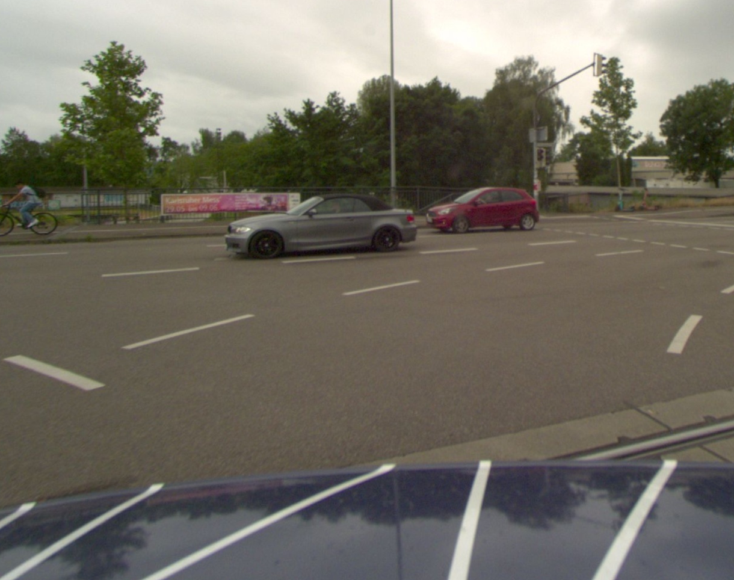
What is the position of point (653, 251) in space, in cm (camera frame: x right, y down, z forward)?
(704, -84, 1240)

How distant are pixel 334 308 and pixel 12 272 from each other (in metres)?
8.18

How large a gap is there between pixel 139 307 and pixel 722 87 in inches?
2592

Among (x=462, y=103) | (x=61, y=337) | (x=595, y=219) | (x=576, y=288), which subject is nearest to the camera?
(x=61, y=337)

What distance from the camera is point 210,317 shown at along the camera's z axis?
304 inches

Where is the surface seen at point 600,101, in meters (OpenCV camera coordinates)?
(12.99, -10.24, 27.38)

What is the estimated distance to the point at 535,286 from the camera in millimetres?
8790

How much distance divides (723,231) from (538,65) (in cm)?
4234

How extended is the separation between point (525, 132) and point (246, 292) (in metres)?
48.0

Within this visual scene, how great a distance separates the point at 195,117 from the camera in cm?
2357

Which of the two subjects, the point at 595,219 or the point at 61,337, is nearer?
the point at 61,337

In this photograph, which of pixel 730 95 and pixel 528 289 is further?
pixel 730 95

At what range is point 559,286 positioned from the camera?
8.58 m

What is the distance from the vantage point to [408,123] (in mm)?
56751

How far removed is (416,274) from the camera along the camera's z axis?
10.5 metres

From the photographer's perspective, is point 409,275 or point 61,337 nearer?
point 61,337

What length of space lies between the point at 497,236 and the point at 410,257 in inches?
218

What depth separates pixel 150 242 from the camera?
18.5m

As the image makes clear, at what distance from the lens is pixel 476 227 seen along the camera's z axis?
17612 millimetres

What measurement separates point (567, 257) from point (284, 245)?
6246 millimetres

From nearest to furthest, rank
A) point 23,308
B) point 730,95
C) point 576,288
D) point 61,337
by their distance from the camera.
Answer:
1. point 61,337
2. point 576,288
3. point 23,308
4. point 730,95

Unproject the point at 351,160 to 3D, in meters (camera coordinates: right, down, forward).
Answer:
(-1.03, -10.87, 46.66)

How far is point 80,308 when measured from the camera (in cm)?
872
